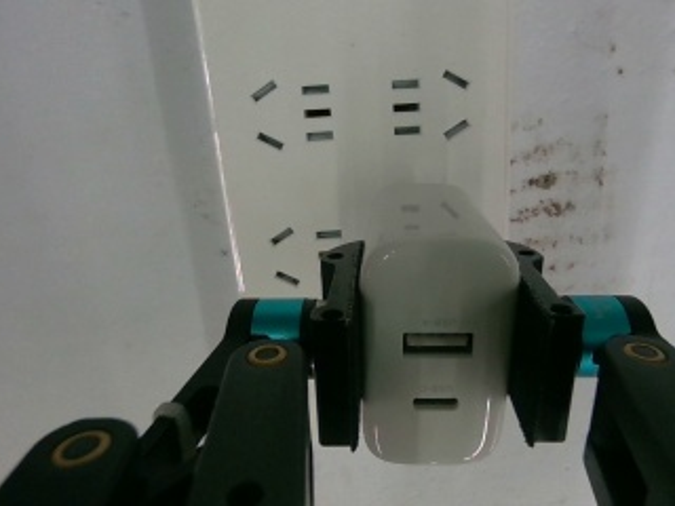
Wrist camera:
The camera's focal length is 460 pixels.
line length the white charger block located at [439, 348] to the white power strip located at [355, 127] = 91 millimetres
pixel [551, 277] → pixel [148, 152] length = 155 millimetres
the white power strip located at [355, 127] camera range = 155 millimetres
estimated 3D distance, pixel [579, 256] to pixel [456, 110] = 74 millimetres
the white charger block located at [439, 348] range from camera = 89 millimetres
3D dist pixel [87, 91] to pixel [433, 372] = 146 millimetres
